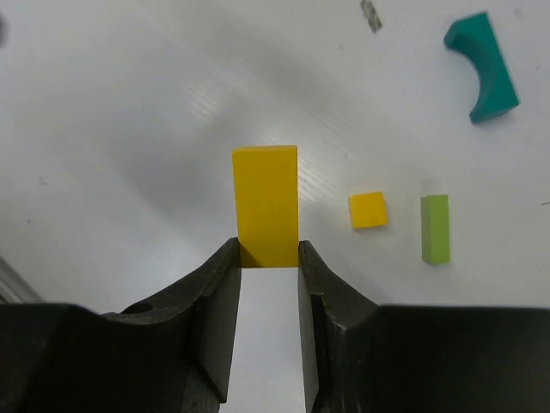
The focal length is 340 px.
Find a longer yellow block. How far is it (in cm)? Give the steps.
Position in the image: (264, 169)
Endpoints: (264, 146), (267, 267)
Span in pixels = sqrt((267 - 264)**2 + (267 - 146)**2) = 121 px
Physical span ~ 5.0 cm
Distance from the camera = focal length * physical span / span in pixels = 340 * 5.0 / 121 = 14.0 cm
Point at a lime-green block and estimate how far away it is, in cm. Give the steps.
Position in the image: (434, 206)
Endpoints: (434, 195), (436, 263)
Span in pixels = sqrt((436 - 434)**2 + (263 - 195)**2) = 68 px
Physical span ~ 4.9 cm
Distance from the camera = focal length * physical span / span in pixels = 340 * 4.9 / 68 = 24.5 cm
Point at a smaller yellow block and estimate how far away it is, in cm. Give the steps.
Position in the image: (367, 206)
Endpoints: (349, 212), (384, 208)
Span in pixels = sqrt((384 - 349)**2 + (212 - 208)**2) = 35 px
Physical span ~ 2.6 cm
Distance from the camera = focal length * physical span / span in pixels = 340 * 2.6 / 35 = 25.3 cm
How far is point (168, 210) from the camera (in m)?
0.301
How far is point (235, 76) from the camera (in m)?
0.298
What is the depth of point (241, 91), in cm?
29.6
